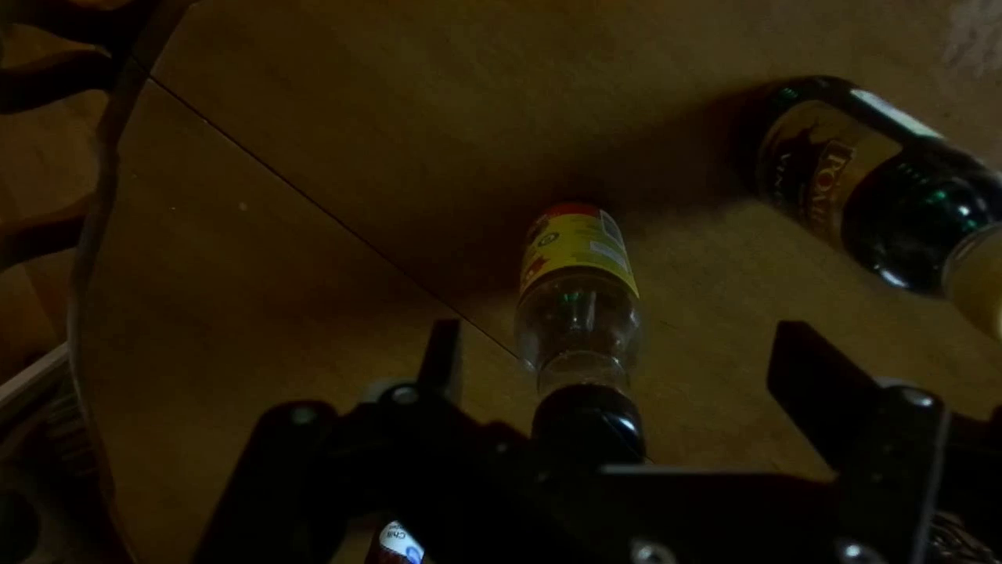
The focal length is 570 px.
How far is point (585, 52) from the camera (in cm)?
32.7
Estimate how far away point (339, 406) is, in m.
0.463
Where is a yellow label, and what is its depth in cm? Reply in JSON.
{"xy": [575, 240], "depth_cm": 31.9}
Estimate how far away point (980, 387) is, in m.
0.403
